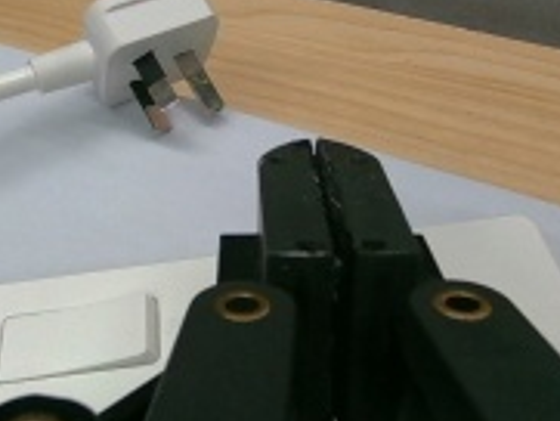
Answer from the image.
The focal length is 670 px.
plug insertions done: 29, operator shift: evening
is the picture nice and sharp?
not really, it's a bit soft and grainy.
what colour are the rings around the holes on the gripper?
a brassy gold
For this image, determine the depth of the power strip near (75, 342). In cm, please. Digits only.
12.2
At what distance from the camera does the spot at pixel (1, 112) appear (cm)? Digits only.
20.4
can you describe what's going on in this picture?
a dark gripper with its jaws closed reaches in from the bottom of the view, over a flat white item with a raised rectangular switch. behind it, a white plug with metal prongs and a cable lies on a pale surface, with light wood grain further back.
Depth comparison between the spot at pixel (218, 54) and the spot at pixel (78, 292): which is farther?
spot at pixel (218, 54)
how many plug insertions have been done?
29 plug insertions have been done.
